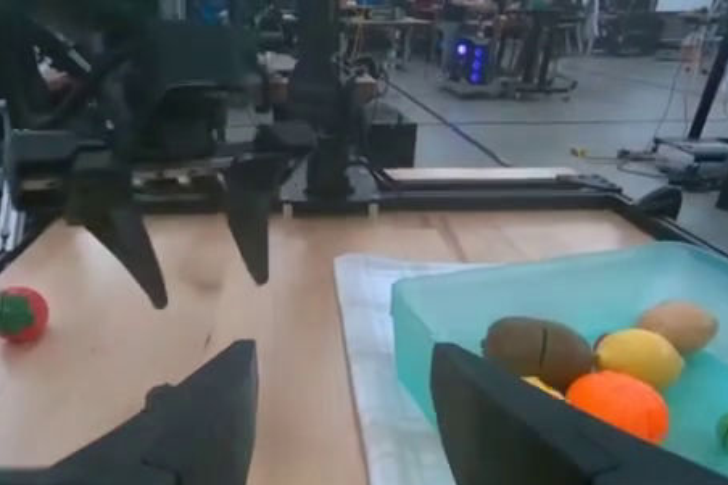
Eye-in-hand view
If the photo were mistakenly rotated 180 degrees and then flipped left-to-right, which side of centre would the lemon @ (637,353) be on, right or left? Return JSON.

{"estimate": "right"}

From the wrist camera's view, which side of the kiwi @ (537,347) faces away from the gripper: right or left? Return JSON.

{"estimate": "right"}

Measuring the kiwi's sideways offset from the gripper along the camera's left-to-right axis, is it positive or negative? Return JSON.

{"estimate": "positive"}

